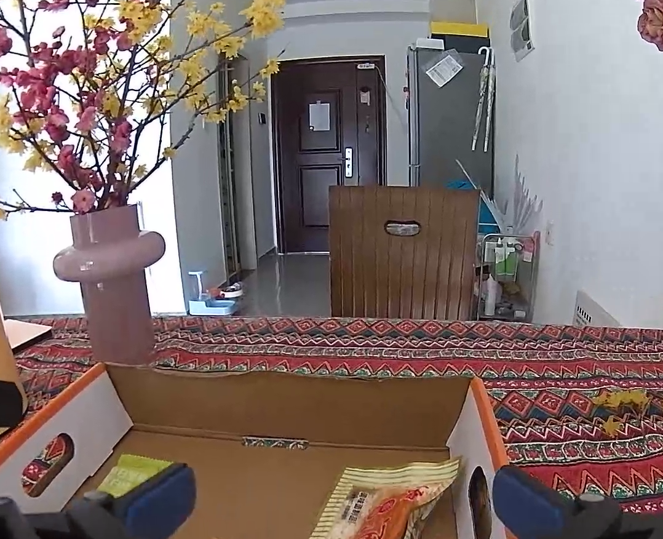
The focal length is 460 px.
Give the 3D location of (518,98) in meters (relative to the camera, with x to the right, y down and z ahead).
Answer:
(0.979, -0.969, 2.219)

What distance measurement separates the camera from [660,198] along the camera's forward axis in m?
0.909

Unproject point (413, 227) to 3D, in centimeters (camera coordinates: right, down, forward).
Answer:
(21.0, -11.1, 117.6)

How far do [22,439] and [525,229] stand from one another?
2236 millimetres

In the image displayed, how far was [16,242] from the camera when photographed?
292.9 cm

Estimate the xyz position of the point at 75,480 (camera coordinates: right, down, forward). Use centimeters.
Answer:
(-20.7, 15.7, 29.4)

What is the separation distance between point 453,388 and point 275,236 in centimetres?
467.9

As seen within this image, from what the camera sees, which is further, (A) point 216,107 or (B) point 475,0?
(B) point 475,0

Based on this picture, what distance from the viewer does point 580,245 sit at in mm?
1436

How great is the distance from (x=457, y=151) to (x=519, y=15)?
3.695 feet

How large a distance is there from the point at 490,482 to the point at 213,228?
3.358 meters

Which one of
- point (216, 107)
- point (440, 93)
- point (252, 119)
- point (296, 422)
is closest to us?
point (296, 422)

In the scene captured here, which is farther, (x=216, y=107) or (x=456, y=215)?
(x=456, y=215)

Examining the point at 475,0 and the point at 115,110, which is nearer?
the point at 115,110

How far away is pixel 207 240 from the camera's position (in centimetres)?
330.2

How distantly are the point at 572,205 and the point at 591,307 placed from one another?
428 mm

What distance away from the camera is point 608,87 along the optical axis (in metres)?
1.148

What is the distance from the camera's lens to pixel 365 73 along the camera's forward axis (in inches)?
176.97

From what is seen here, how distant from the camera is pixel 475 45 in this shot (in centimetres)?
278.8

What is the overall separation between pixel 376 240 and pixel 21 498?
1.042 m

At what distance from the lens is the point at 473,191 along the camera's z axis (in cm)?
113.3

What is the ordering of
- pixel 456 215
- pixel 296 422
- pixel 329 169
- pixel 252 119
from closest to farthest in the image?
pixel 296 422 < pixel 456 215 < pixel 252 119 < pixel 329 169

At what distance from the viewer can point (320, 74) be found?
4527 millimetres
